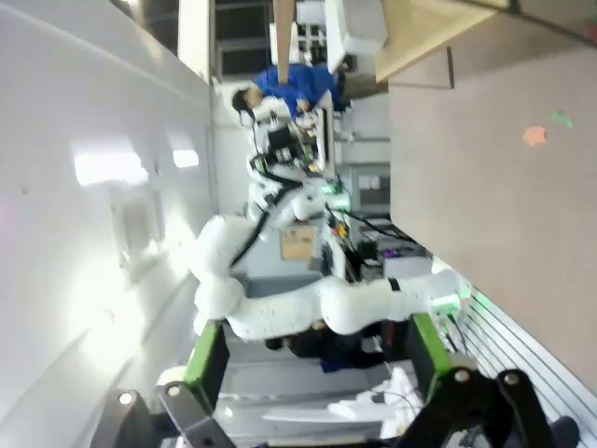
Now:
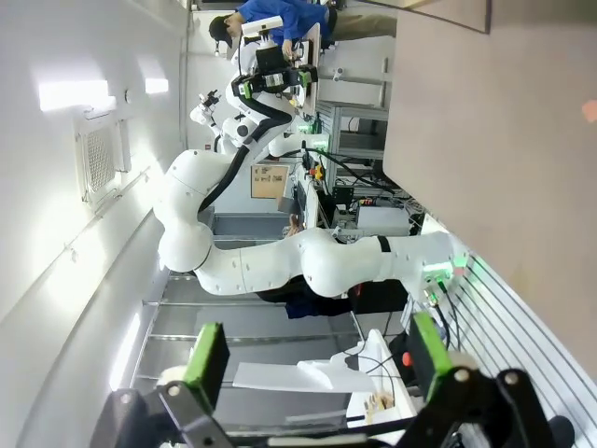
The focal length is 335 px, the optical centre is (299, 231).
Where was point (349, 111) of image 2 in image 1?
[364, 170]
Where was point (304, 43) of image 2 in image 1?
[318, 111]
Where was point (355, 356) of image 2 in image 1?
[381, 393]
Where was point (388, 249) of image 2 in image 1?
[398, 288]
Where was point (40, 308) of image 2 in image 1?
[80, 364]
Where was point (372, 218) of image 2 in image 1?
[395, 269]
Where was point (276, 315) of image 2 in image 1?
[312, 372]
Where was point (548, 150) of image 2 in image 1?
[505, 179]
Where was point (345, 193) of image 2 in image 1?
[370, 248]
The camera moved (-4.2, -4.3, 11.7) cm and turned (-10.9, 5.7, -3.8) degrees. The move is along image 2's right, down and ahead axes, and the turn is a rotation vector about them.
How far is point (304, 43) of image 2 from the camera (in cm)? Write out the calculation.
In image 1: (318, 111)
Lens distortion: too large to triangulate
Depth ≈ 181.5 cm
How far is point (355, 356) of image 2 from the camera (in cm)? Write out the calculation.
In image 1: (381, 393)
Lens distortion: too large to triangulate
Depth ≈ 107.0 cm
